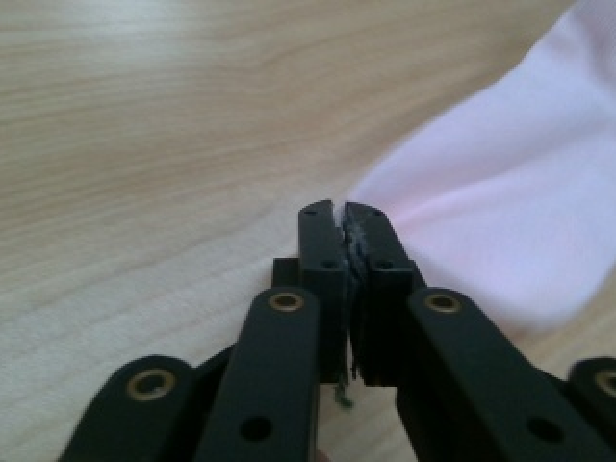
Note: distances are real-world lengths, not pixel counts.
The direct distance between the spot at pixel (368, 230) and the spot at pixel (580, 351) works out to 8.0 centimetres.
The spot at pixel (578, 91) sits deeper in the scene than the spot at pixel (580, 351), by 5.1 centimetres.
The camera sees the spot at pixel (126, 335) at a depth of 9.6 centimetres.
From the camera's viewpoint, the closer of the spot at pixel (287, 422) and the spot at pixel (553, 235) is the spot at pixel (287, 422).
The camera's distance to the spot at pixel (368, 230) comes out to 8.9 centimetres.
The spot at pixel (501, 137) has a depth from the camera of 14.1 centimetres.
